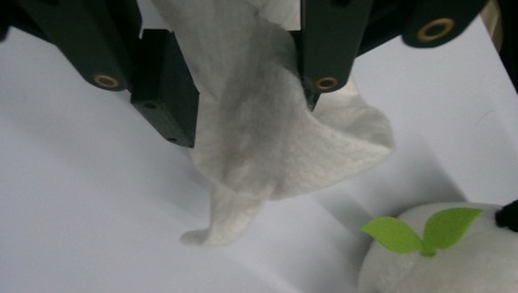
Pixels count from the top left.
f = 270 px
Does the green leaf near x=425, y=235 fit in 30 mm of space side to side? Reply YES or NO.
YES
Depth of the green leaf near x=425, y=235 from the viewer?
Around 151 mm
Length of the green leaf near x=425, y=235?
Around 34 mm
